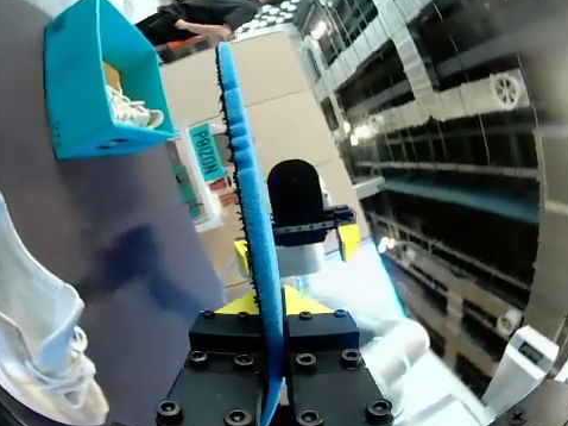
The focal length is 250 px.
The camera is separated from point 76,96 by 1 foot.
The depth of point 395,105 is 17 feet.
The camera sees point 485,192 at a depth of 12 feet.
The camera is separated from point 440,344 by 18 feet.
Of point 84,298 and point 448,330, the one nearer the lens is point 84,298.
